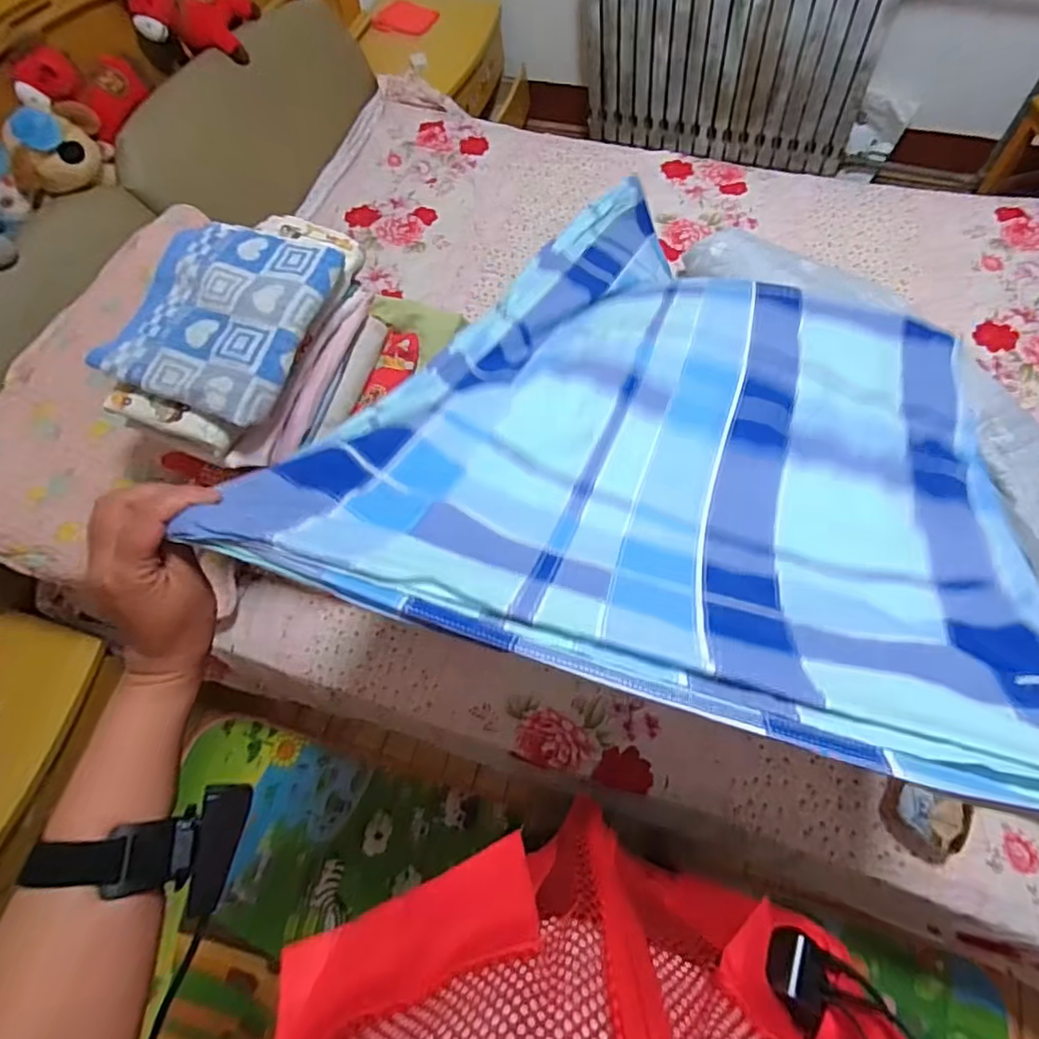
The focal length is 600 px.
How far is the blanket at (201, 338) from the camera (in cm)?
76.0
